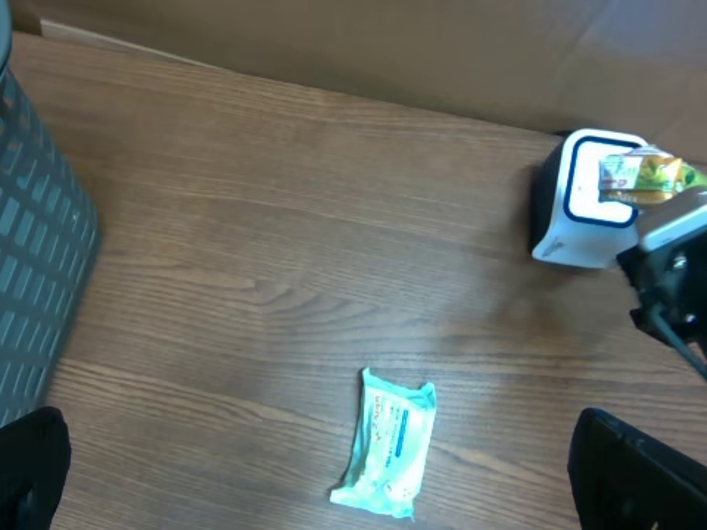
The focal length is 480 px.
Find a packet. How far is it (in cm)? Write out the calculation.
Pixel: (379, 488)
Endpoints: (355, 436), (425, 453)
Apparent size = √((425 − 355)² + (453 − 436)²) = 72 px
Physical size ≈ 6.6 cm
Distance from the camera = focal length × physical size / apparent size = 480 × 6.6 / 72 = 44.0 cm
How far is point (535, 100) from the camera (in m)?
0.537
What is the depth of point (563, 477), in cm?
8.9
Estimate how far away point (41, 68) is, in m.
0.597
